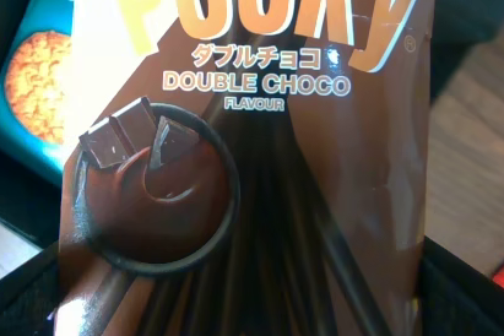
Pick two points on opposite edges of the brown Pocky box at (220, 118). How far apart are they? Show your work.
Actual size ≈ 7.3 cm
Opposite edges: (67, 112), (426, 128)
Size in pixels = √((426 − 67)² + (128 − 112)²) = 359 px
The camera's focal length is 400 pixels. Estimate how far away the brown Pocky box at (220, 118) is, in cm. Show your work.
Distance from the camera = focal length × actual size ÷ size in pixels = 400 × 7.3 ÷ 359 = 8.1 cm
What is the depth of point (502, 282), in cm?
22.5
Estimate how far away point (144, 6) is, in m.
0.080
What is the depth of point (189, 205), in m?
0.078
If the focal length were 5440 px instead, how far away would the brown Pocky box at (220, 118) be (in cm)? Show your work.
Distance from the camera = focal length × actual size ÷ size in pixels = 5440 × 7.3 ÷ 359 = 110.6 cm
